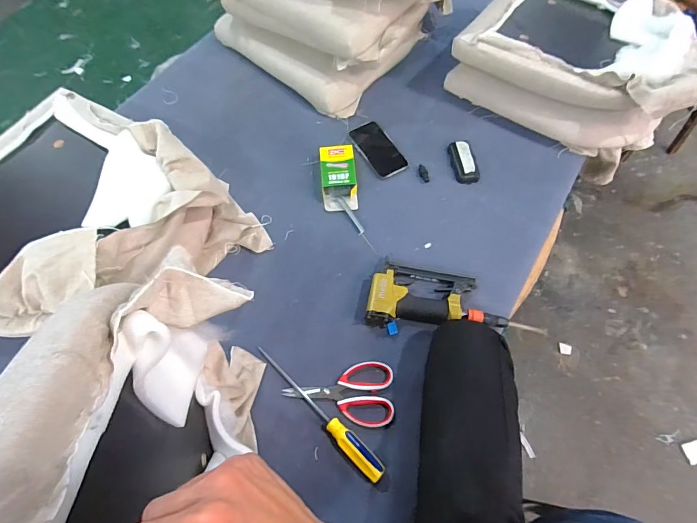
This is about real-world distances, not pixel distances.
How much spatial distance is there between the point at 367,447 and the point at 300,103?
2.622ft

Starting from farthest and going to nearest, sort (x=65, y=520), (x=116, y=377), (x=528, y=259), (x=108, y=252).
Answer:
(x=528, y=259) → (x=108, y=252) → (x=116, y=377) → (x=65, y=520)

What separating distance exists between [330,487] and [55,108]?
893mm

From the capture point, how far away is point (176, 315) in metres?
0.44

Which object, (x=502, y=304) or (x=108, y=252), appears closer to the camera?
(x=108, y=252)

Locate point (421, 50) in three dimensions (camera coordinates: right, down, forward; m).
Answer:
(0.200, -0.579, 1.081)

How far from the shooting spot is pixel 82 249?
23.23 inches

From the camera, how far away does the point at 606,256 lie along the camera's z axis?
1.62 metres

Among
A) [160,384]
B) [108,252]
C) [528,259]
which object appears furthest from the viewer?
[528,259]

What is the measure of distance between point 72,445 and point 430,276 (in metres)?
0.62

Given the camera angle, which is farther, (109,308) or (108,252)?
(108,252)

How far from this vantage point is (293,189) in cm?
88.9

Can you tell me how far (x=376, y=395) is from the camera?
26.71 inches

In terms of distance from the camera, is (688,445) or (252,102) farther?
(688,445)

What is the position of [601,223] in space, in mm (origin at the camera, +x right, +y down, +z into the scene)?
(1165, -174, 1813)

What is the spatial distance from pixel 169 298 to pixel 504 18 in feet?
3.21

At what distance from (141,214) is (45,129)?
325mm

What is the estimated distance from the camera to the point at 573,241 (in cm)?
164.7

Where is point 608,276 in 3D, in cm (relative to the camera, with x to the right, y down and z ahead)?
(104.5, 5.9, 158.8)

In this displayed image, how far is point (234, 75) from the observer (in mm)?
1050

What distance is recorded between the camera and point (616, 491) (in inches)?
49.29

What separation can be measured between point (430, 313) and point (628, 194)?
150.1cm

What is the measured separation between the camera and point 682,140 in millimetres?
1826
